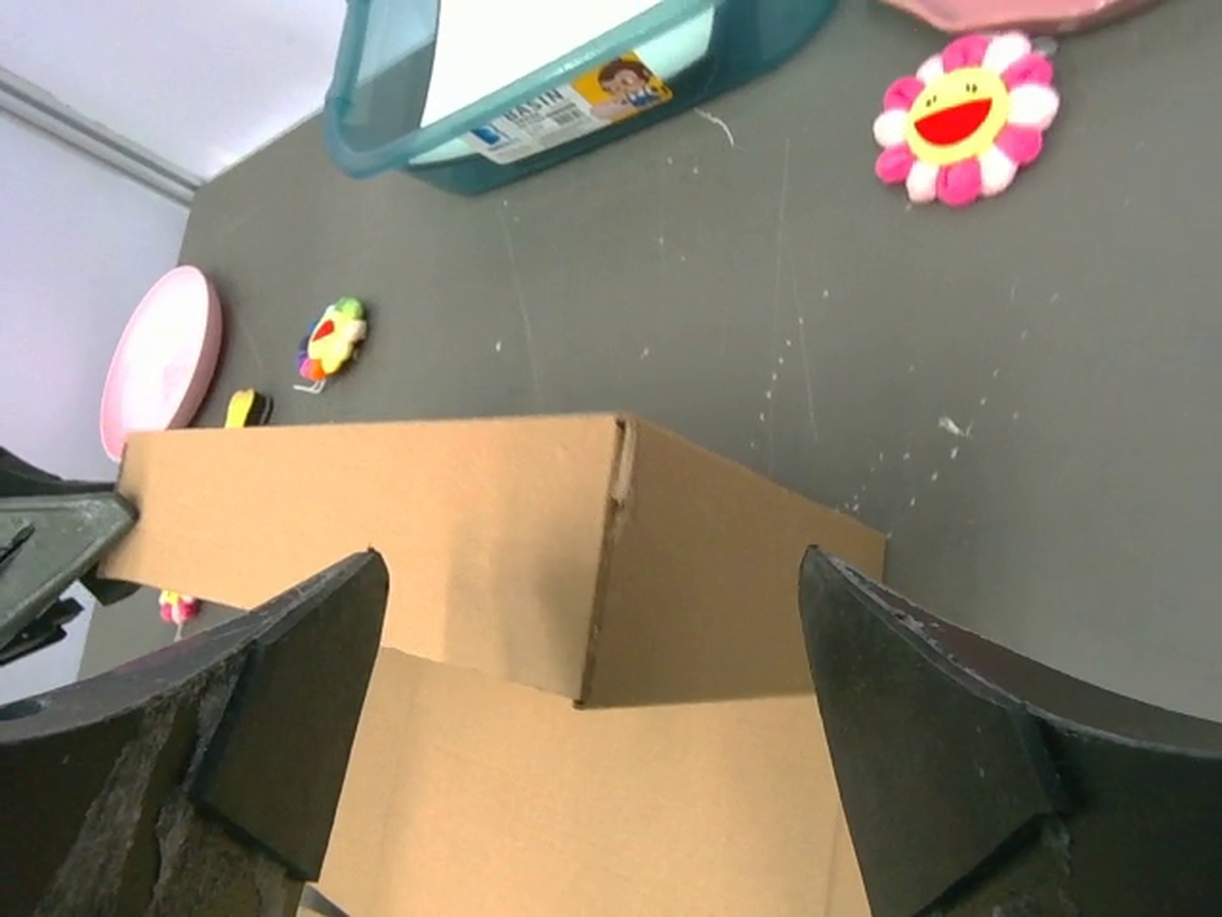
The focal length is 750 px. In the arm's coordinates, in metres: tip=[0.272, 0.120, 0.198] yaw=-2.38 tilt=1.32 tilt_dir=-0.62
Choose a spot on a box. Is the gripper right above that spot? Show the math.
Box: at (592, 734)
Where the gripper would land: (634, 580)
Gap right in the image ≈ -0.136 m
Gap up in the image ≈ -0.024 m
Image right, in the arm's axes = (cos(yaw), sin(yaw)) = (cos(-2.38), sin(-2.38)) = (-0.724, -0.690)
Image up, in the arm's axes = (-sin(yaw), cos(yaw)) = (0.690, -0.724)
Move = gap right × image right + gap up × image up = -0.136 × (-0.724, -0.690) + (-0.024) × (0.690, -0.724) = (0.082, 0.111) m
New position = tip + move = (0.272, 0.120) + (0.082, 0.111) = (0.354, 0.231) m
Distance to move = √(0.082² + 0.111²) = 0.138 m
Lined up (within 0.02 m)? 0.138 ≥ 0.02, so no
